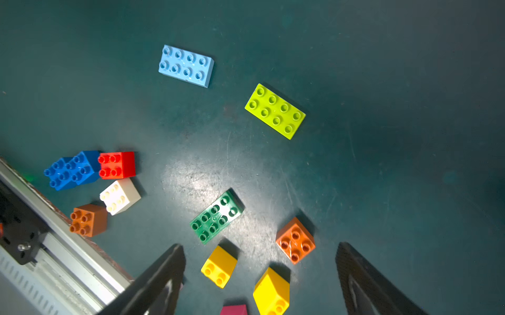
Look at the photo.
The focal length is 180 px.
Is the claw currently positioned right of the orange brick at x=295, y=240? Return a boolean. False
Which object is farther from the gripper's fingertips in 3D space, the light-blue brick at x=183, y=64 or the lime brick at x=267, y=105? The light-blue brick.
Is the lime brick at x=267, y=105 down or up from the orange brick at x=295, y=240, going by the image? Up.
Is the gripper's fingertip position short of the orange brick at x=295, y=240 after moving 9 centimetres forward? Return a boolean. False
